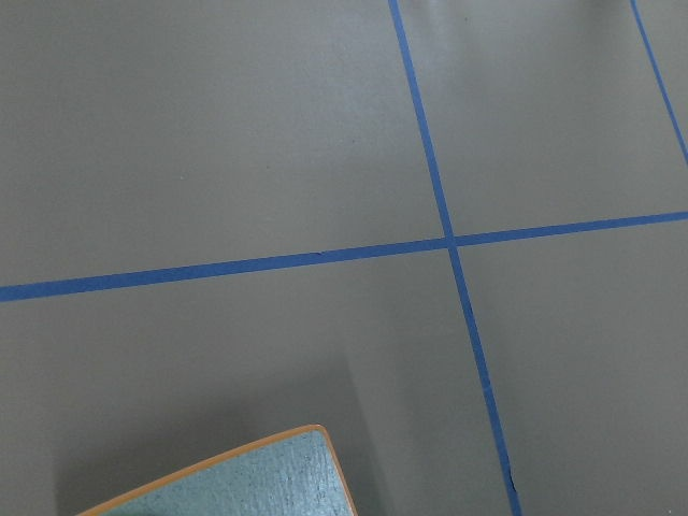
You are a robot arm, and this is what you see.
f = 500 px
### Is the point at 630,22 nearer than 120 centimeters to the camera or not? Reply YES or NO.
YES

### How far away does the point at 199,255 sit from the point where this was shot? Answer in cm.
38.1 centimeters, roughly.

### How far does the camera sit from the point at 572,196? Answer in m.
Looks like 0.552 meters.

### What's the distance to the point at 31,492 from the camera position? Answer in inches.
About 12.1 inches.

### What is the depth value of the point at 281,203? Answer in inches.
16.4 inches, roughly.

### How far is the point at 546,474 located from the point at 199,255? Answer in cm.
It's about 36.4 centimeters.

